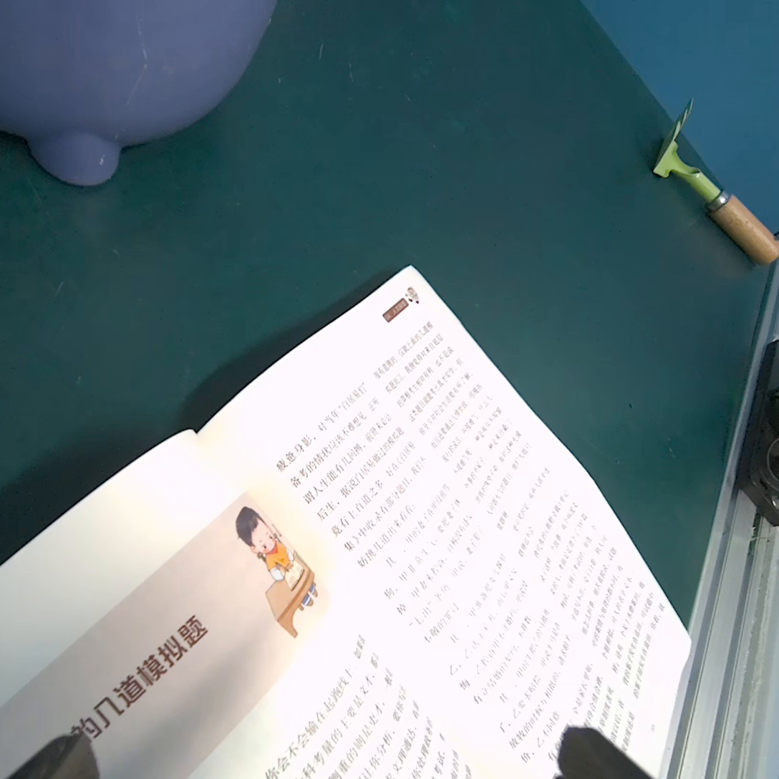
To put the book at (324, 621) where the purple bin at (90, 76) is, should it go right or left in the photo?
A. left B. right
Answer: A
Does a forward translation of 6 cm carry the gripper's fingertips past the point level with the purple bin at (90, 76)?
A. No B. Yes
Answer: A
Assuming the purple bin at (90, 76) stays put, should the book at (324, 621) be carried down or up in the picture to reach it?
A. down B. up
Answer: B
